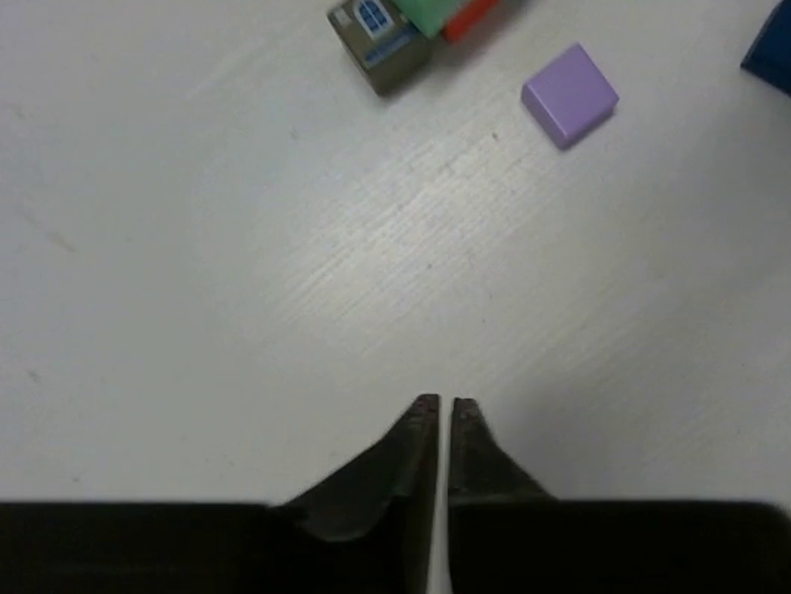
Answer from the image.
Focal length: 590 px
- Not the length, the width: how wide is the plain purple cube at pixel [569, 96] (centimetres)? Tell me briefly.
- Width-wise, the plain purple cube at pixel [569, 96] comes in at 3.2 cm.
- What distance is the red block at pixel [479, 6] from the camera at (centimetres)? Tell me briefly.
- The range from the camera to the red block at pixel [479, 6] is 24.7 cm.
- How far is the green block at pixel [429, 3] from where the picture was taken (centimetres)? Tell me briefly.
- The green block at pixel [429, 3] appears at a camera distance of 20.8 cm.
